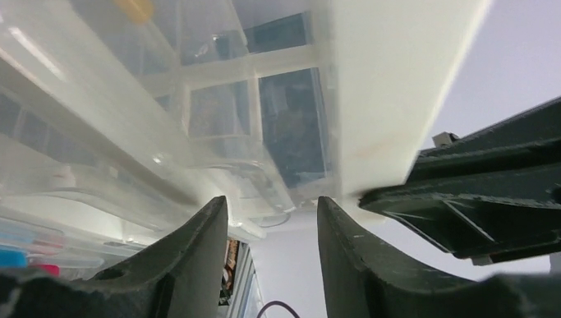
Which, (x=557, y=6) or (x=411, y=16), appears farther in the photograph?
(x=557, y=6)

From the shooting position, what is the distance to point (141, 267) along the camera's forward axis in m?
0.078

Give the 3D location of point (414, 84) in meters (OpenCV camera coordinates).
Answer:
(0.032, -0.018, 0.086)

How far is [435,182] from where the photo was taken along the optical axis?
0.496 feet

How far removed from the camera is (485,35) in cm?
60.8

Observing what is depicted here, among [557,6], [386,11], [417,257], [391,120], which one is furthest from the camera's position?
[417,257]

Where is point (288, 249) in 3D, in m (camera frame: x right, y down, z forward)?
(0.018, 0.200, 0.786)

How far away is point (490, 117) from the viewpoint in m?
0.651

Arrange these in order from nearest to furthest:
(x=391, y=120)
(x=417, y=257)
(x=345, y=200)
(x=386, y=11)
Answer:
(x=386, y=11) < (x=391, y=120) < (x=345, y=200) < (x=417, y=257)

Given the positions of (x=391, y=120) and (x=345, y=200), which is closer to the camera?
(x=391, y=120)

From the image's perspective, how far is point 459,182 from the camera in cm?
15.0

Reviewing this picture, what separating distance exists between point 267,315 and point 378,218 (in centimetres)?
74.2

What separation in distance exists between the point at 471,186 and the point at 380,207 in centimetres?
3.8

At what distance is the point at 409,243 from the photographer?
743 mm

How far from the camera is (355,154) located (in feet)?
0.400

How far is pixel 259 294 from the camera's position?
816 mm

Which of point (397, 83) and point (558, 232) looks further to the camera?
point (558, 232)

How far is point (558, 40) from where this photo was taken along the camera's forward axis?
60.3 cm

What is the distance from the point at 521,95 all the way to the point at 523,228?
580mm

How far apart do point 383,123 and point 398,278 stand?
4.7cm

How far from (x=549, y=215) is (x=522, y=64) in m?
0.576

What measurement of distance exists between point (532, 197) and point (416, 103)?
92 mm

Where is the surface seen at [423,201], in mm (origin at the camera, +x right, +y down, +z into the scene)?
(64, 19, 159)
